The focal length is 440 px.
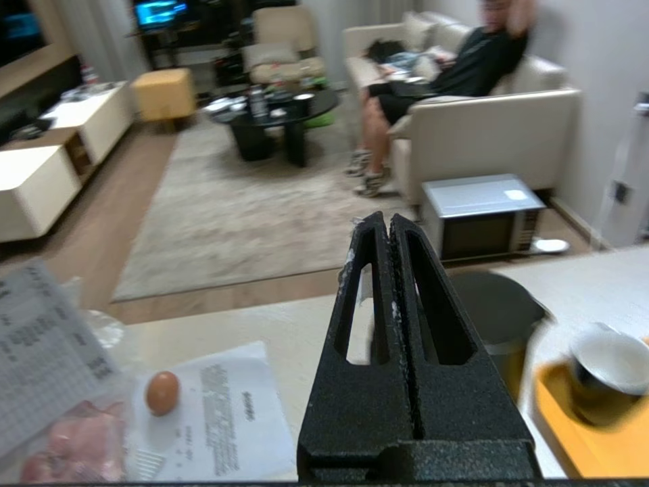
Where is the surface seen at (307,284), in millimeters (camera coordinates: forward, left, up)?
(2105, 80, -197)

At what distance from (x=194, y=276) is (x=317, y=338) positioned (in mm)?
1693

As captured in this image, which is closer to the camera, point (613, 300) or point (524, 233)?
point (613, 300)

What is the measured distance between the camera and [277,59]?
3.939 meters

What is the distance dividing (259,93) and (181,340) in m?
2.504

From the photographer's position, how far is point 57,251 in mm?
2562

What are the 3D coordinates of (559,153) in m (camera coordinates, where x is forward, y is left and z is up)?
(2.171, -1.205, 0.463)

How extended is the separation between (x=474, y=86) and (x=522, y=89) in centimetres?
25.1

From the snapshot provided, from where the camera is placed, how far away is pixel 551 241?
208.2 cm

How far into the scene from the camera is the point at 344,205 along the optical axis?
2714mm

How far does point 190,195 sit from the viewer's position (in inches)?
118.45

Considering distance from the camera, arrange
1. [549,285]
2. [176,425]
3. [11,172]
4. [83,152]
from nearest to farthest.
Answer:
1. [176,425]
2. [549,285]
3. [11,172]
4. [83,152]

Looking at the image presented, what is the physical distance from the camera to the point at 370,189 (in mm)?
2700

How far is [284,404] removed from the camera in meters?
0.592

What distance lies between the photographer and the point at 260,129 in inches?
124.58

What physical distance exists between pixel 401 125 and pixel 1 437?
214.3cm

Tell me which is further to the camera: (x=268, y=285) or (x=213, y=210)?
(x=213, y=210)

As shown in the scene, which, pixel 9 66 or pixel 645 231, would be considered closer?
pixel 645 231

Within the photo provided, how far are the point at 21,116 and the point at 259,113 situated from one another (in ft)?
6.240

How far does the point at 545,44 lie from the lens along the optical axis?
2.234 m

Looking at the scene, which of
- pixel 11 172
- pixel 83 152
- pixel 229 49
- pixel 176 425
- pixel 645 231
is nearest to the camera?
pixel 176 425

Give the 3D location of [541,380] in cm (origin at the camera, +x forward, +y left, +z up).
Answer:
(54.8, -28.2, -17.8)

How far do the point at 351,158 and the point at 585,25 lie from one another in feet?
5.573
